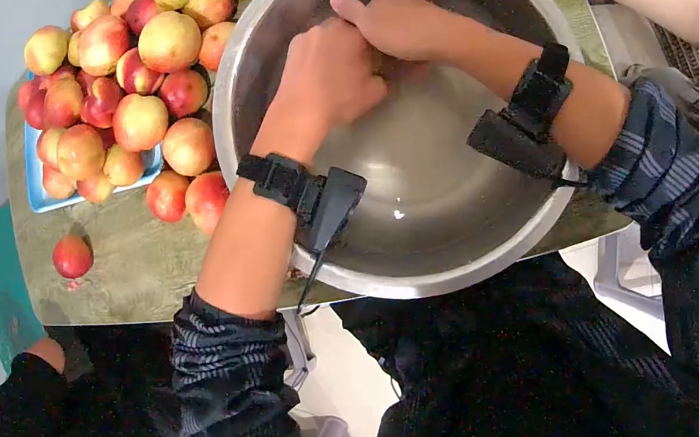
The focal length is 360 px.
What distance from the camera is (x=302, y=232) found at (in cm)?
30.2

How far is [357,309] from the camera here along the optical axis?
54.4cm

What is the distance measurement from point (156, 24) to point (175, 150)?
0.492 feet

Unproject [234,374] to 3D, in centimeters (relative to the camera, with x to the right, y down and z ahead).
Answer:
(-8.7, 11.7, 24.4)

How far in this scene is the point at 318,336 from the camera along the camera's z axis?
4.346 ft

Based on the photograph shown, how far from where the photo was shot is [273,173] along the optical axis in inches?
10.90

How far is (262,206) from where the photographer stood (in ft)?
0.905

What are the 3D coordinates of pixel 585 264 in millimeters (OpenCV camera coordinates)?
(817, 176, 1065)

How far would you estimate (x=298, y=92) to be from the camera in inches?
11.45

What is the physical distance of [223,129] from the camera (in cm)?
32.5

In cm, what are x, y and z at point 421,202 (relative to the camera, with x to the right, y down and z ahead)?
(7.5, -1.6, 37.2)

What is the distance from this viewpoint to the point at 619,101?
0.192 m

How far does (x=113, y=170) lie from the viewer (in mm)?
399

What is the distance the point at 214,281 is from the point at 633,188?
0.325 m

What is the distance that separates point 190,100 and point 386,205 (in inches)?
10.69

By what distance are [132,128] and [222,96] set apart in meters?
0.130
